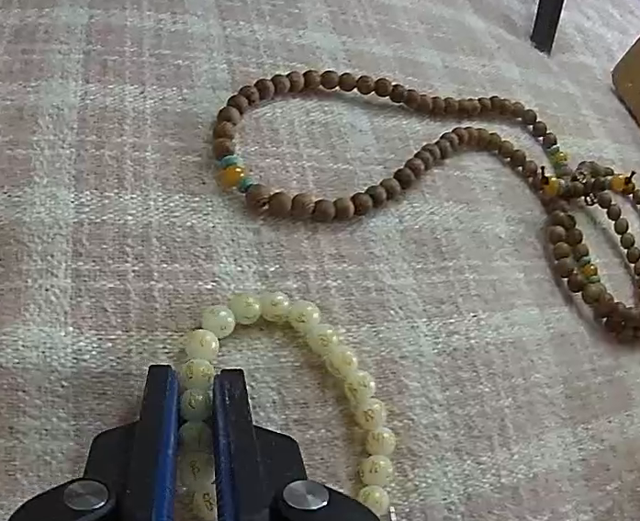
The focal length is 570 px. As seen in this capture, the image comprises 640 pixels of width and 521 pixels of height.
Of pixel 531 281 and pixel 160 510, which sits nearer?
pixel 160 510

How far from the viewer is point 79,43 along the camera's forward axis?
16.5 centimetres

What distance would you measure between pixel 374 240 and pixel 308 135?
4.1 cm

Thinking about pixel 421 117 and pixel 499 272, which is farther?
pixel 421 117

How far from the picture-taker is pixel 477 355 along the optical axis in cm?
15.9

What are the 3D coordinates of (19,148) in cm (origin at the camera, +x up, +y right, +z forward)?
(3.1, -8.1, 13.8)

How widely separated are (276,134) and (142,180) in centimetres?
4.7

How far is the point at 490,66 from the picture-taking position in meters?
0.24

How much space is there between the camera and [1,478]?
3.88 inches

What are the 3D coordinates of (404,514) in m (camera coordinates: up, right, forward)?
(-0.061, 0.023, 0.129)

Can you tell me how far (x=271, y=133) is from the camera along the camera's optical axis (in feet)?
0.57

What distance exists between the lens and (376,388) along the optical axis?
143 millimetres

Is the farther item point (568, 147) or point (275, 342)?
point (568, 147)

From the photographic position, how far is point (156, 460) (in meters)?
0.09

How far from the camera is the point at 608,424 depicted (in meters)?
0.17

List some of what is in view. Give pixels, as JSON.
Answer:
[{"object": "pale yellow-green bead bracelet", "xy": [326, 359]}]

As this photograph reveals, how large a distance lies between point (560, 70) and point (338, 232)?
19.6 cm

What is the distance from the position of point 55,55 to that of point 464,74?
165mm
